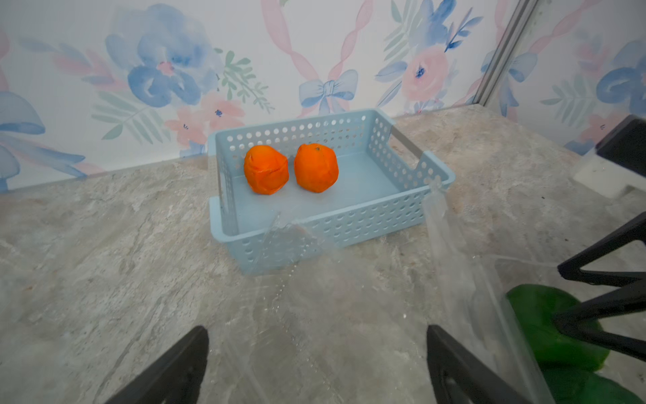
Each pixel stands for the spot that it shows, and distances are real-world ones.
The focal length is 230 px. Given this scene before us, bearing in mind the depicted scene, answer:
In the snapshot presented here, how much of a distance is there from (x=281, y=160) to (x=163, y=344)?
254 mm

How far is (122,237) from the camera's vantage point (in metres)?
0.320

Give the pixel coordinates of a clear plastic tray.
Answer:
[314, 308]

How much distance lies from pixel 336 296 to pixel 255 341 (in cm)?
9.9

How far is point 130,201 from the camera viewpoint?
36.7cm

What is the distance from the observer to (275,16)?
1.276 feet

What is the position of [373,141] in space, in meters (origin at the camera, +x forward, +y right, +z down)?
(0.441, 0.107, -0.116)

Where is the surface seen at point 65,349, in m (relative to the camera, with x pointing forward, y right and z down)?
(0.227, -0.256, 0.137)

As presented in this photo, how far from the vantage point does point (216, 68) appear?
0.401 metres

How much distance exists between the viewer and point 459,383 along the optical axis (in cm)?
7.3

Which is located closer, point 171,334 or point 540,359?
point 540,359

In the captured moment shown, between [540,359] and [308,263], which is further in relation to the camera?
[308,263]

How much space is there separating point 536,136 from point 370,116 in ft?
1.498

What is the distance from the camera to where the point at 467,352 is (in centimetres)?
7.6

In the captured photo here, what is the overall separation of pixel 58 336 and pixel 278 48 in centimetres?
48.2

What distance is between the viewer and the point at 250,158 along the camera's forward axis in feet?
1.131

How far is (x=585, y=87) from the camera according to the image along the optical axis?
521mm

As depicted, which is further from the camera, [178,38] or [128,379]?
[178,38]
